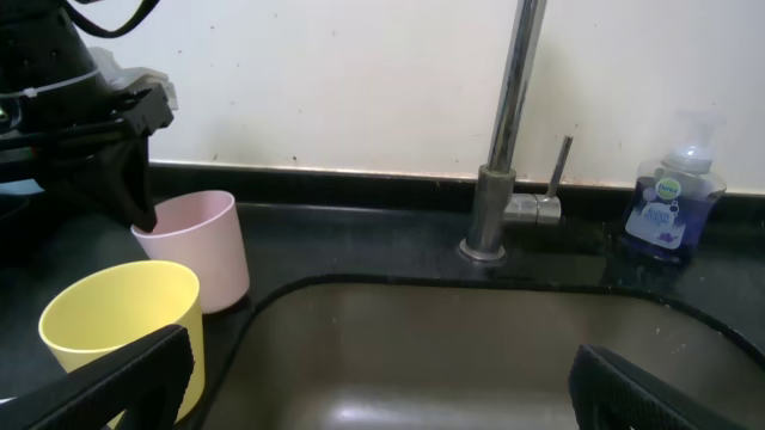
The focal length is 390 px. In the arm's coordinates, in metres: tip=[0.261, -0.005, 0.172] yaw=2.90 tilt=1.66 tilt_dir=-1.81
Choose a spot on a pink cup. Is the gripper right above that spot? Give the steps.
Pink cup: pixel (196, 244)
Where the gripper would land: below the image
Error right in the image: about -0.138 m
Error up in the image: about 0.145 m
Image right, in the arm's axes = (cos(yaw), sin(yaw)) = (cos(2.90), sin(2.90)) = (-0.971, 0.239)
Image up, in the arm's axes = (-sin(yaw), cos(yaw)) = (-0.239, -0.971)
Move = error right * image right + error up * image up = -0.138 * (-0.971, 0.239) + 0.145 * (-0.239, -0.971) = (0.099, -0.174) m
Goal = tip + move = (0.261, -0.005) + (0.099, -0.174) = (0.360, -0.179) m
Distance to move = sqrt(0.099^2 + (-0.174)^2) = 0.200 m
Lined up (within 0.02 m)? 0.200 >= 0.02, so no
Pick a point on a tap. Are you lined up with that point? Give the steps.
Tap: pixel (514, 131)
Where the gripper would land: below the image
Error right in the image: about 0.097 m
Error up in the image: about 0.267 m
Image right, in the arm's axes = (cos(yaw), sin(yaw)) = (cos(2.90), sin(2.90)) = (-0.971, 0.239)
Image up, in the arm's axes = (-sin(yaw), cos(yaw)) = (-0.239, -0.971)
Move = error right * image right + error up * image up = 0.097 * (-0.971, 0.239) + 0.267 * (-0.239, -0.971) = (-0.158, -0.236) m
Goal = tip + move = (0.261, -0.005) + (-0.158, -0.236) = (0.103, -0.241) m
Distance to move = sqrt((-0.158)^2 + (-0.236)^2) = 0.284 m
Lined up (within 0.02 m)? 0.284 >= 0.02, so no
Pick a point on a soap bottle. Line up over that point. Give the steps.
Soap bottle: pixel (675, 196)
Where the gripper would land: below the image
Error right in the image: about 0.271 m
Error up in the image: about 0.289 m
Image right, in the arm's axes = (cos(yaw), sin(yaw)) = (cos(2.90), sin(2.90)) = (-0.971, 0.239)
Image up, in the arm's axes = (-sin(yaw), cos(yaw)) = (-0.239, -0.971)
Move = error right * image right + error up * image up = 0.271 * (-0.971, 0.239) + 0.289 * (-0.239, -0.971) = (-0.332, -0.216) m
Goal = tip + move = (0.261, -0.005) + (-0.332, -0.216) = (-0.071, -0.221) m
Distance to move = sqrt((-0.332)^2 + (-0.216)^2) = 0.396 m
Lined up before moving (within 0.02 m)? 0.396 >= 0.02, so no
